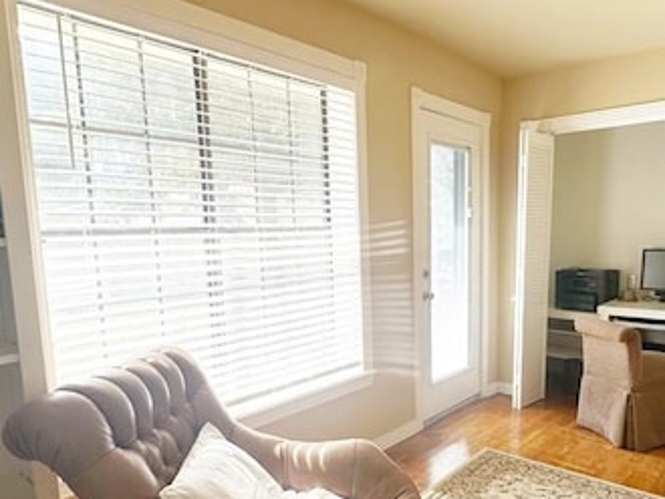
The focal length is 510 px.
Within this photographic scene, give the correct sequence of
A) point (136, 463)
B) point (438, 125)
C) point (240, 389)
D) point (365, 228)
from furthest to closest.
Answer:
1. point (438, 125)
2. point (365, 228)
3. point (240, 389)
4. point (136, 463)

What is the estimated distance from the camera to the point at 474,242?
145 inches

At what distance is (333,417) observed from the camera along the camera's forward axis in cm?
265

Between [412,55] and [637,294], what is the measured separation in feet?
8.71

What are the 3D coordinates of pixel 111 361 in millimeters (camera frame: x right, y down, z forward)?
(-795, 416, 1865)

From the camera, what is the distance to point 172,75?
207 centimetres

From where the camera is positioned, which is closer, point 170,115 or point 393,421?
point 170,115

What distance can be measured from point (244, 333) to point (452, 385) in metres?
1.90

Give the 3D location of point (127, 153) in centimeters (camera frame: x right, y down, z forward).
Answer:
(-73, -33, 193)

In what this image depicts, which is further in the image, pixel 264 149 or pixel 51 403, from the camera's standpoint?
pixel 264 149

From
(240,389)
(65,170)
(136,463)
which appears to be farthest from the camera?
(240,389)

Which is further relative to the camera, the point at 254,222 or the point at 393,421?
the point at 393,421

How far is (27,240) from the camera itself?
1396mm

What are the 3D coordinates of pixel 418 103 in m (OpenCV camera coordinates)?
(0.52, -0.85, 3.12)

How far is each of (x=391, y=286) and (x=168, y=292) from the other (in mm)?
1369

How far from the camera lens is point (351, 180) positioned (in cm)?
274

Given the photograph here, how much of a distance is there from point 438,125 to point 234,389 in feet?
6.77

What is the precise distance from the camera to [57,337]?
1.74 metres

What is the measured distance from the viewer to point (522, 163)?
354cm

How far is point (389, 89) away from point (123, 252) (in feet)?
5.77

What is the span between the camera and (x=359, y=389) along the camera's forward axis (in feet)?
9.18

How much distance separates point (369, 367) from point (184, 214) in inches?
53.9

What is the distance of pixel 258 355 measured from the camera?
7.70 feet
